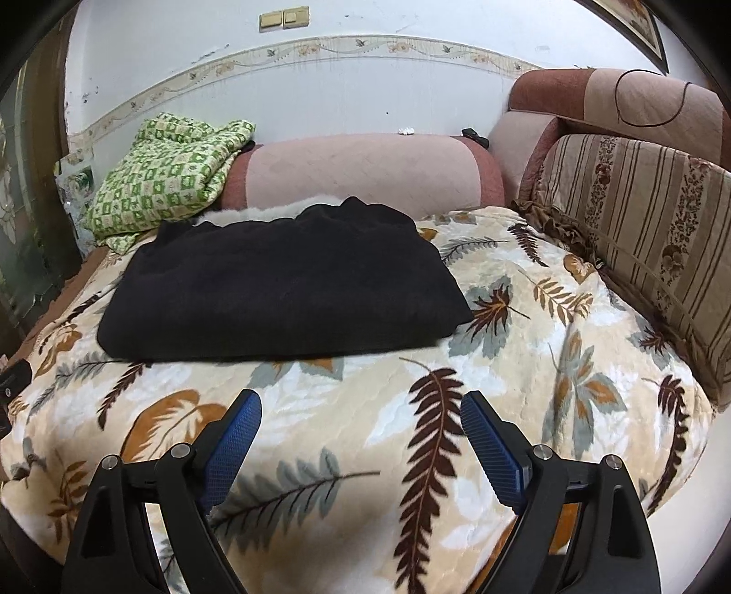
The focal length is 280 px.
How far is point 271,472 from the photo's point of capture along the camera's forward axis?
0.654 ft

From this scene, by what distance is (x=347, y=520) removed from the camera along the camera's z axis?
6.66 inches

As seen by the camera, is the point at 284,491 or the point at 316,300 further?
the point at 316,300

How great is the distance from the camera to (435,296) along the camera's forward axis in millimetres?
303

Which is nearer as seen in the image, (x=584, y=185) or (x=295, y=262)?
(x=295, y=262)

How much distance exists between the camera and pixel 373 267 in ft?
0.99

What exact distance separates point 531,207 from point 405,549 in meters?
0.82

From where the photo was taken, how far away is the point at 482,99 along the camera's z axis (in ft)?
2.41

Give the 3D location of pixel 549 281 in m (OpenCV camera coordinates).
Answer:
(0.340, -0.060, 0.422)

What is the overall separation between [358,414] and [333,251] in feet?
0.58

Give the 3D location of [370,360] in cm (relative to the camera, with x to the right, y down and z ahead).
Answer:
(1.0, 5.1, 31.2)

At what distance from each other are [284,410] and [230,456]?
0.19 metres

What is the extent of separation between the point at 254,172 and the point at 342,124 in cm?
37.8

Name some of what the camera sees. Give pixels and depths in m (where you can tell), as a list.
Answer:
- blanket (411, 434): 0.229 m
- striped cushion (640, 229)

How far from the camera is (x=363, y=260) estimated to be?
1.006ft

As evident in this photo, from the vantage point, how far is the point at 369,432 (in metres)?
0.23

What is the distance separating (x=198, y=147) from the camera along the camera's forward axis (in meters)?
0.55

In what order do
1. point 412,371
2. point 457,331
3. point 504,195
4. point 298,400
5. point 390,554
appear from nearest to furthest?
point 390,554 < point 298,400 < point 412,371 < point 457,331 < point 504,195
